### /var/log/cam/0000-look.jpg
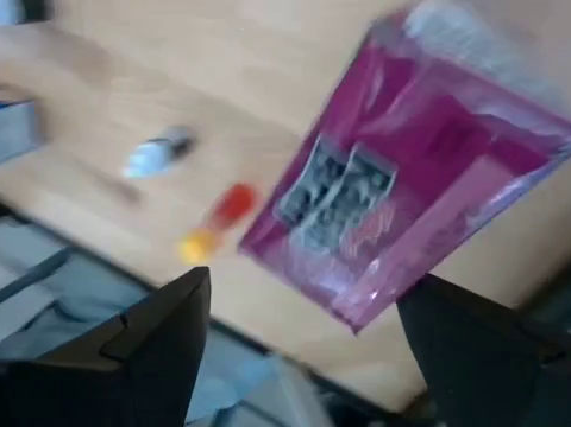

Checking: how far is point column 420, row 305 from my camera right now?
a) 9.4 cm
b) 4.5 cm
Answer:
a
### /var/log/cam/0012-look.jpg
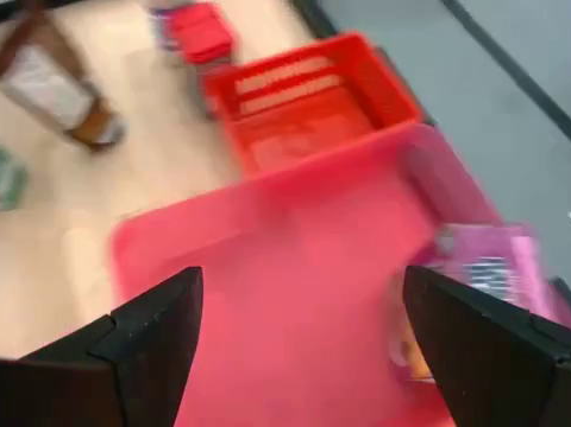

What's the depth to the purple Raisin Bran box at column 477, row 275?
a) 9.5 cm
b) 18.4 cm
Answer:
b
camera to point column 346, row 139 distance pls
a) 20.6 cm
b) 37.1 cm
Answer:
b
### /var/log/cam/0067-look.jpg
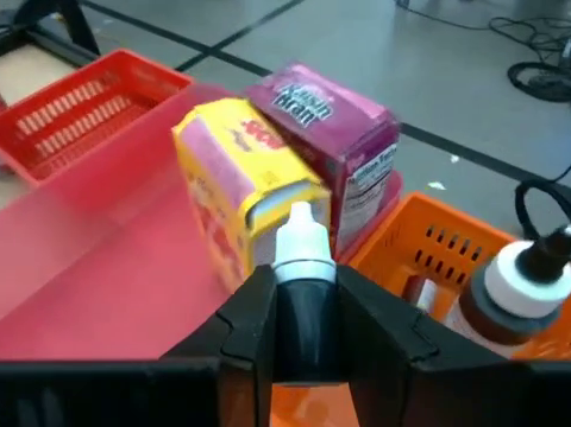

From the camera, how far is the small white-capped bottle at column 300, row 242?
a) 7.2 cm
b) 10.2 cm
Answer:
b
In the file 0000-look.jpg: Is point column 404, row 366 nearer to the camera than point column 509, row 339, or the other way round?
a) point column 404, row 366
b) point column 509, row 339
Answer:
b
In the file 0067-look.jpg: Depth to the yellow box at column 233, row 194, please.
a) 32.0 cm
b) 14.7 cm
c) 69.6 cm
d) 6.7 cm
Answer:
b
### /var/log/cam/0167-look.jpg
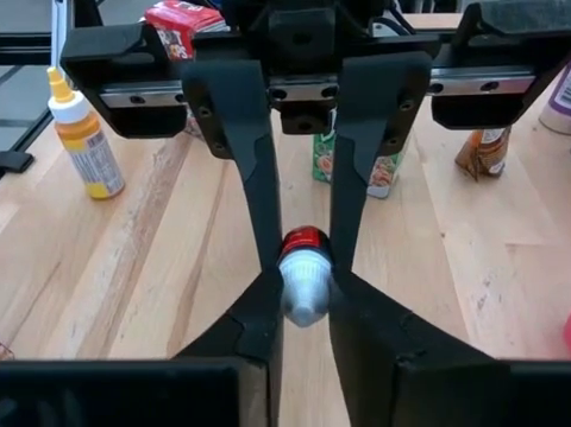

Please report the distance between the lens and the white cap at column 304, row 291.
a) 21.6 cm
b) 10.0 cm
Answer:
b
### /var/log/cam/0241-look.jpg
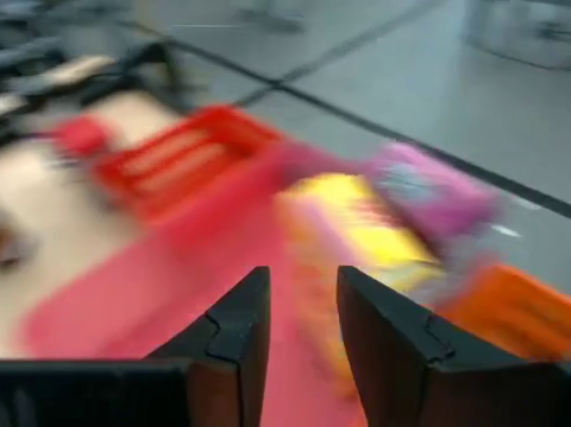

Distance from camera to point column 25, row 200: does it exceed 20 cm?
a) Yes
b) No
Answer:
a
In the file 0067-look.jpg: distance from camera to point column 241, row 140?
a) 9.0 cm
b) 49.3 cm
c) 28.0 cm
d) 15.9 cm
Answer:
d
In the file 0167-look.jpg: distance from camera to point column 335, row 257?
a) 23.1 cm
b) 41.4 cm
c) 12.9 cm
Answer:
c
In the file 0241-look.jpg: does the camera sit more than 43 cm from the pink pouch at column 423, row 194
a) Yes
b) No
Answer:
b
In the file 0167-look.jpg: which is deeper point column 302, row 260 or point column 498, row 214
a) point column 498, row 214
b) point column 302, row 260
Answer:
a
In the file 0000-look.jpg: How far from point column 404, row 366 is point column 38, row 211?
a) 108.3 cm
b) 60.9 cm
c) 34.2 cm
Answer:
c
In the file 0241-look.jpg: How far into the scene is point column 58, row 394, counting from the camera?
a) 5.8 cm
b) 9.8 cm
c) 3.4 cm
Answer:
c
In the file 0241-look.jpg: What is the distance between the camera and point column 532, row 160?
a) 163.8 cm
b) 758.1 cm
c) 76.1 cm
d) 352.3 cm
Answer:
a
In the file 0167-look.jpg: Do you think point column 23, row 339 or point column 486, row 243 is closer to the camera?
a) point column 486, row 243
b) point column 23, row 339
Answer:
b
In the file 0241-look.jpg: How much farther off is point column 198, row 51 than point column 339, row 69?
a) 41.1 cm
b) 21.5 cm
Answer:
a
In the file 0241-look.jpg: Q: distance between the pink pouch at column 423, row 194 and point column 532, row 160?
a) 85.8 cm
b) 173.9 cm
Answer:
b
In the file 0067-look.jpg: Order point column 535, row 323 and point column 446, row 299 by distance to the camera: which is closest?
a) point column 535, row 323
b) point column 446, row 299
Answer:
a
